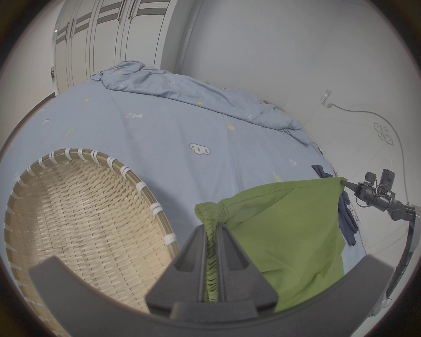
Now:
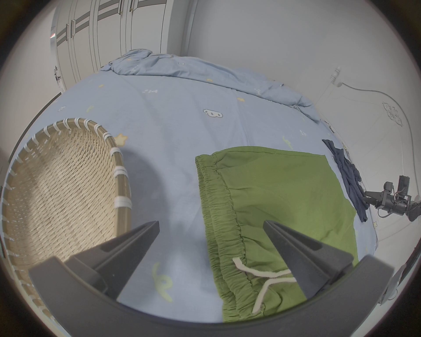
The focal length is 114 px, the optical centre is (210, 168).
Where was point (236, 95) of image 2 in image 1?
[226, 122]
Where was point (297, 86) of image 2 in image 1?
[287, 106]
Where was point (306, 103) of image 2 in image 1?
[296, 126]
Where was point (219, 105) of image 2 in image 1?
[207, 137]
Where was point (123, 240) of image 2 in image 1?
on the gripper
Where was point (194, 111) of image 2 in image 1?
[179, 147]
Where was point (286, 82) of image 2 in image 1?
[276, 102]
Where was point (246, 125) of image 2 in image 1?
[235, 163]
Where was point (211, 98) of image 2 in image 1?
[200, 128]
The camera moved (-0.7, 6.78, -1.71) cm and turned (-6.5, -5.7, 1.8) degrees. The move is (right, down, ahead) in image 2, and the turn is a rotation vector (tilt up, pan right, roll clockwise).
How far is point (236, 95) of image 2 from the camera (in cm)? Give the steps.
Match in image 1: (226, 122)
Lens distortion: too large to triangulate
Depth ~ 40.2 cm
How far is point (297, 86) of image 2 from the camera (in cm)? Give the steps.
Match in image 1: (287, 106)
Lens distortion: too large to triangulate
Depth ~ 111.3 cm
